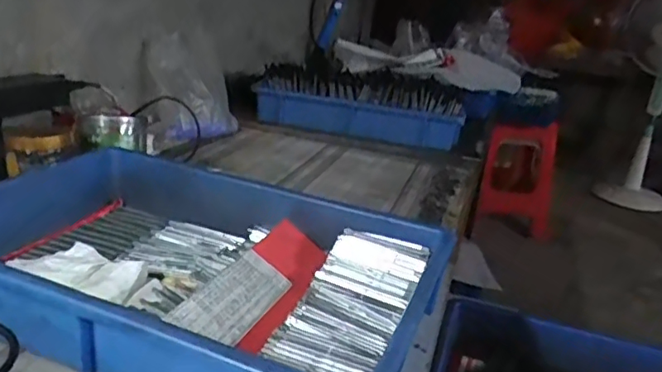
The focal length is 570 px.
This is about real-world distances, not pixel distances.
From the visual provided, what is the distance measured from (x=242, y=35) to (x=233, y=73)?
0.103 metres

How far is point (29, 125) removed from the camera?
71.2 centimetres

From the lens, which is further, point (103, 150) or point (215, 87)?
point (215, 87)

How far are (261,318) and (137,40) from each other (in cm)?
69.6

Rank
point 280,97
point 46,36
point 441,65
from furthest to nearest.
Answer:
point 441,65 > point 280,97 > point 46,36

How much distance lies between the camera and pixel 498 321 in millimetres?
709

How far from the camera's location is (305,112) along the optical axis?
1233 millimetres

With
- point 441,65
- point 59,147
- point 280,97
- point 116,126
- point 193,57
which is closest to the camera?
point 59,147

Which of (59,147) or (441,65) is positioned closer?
(59,147)

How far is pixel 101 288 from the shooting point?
52.0 cm

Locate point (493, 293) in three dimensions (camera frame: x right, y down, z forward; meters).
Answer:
(0.526, 0.349, 1.849)

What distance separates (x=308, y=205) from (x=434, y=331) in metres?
0.186

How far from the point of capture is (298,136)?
44.44 inches

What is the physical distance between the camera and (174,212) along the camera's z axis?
0.703 metres

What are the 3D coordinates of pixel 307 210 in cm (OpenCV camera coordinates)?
(-2.6, 2.6, 61.8)

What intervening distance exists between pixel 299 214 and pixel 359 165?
17.11 inches

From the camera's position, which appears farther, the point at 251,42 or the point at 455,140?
the point at 251,42

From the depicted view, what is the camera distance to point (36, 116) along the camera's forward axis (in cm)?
71.8

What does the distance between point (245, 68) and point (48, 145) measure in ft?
3.151

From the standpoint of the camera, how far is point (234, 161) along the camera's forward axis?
3.186ft

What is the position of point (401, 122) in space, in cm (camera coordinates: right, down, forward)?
(14.9, -13.3, 120.0)

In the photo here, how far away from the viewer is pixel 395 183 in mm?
948

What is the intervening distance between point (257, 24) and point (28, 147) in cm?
99.7
